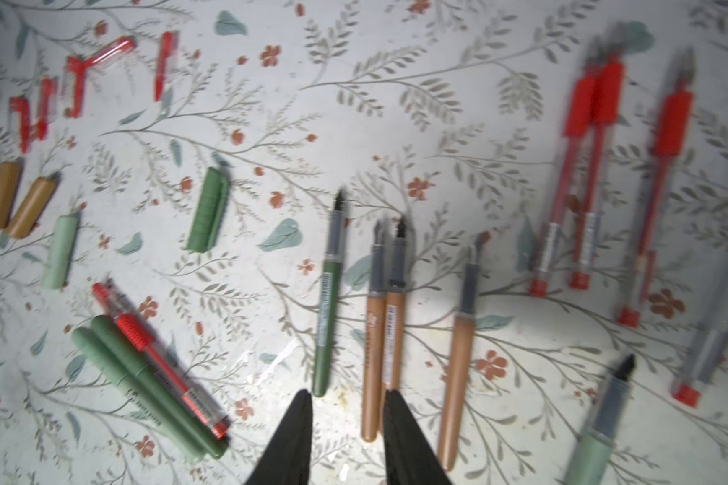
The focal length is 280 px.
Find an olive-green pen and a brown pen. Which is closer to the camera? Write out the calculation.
Olive-green pen: pixel (85, 339), depth ≈ 21.5 cm
Brown pen: pixel (373, 351), depth ≈ 16.8 cm
Compare the depths: 16.8 < 21.5
Closer to the camera: brown pen
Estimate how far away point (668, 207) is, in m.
0.146
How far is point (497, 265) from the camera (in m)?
0.164
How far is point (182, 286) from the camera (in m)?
0.212
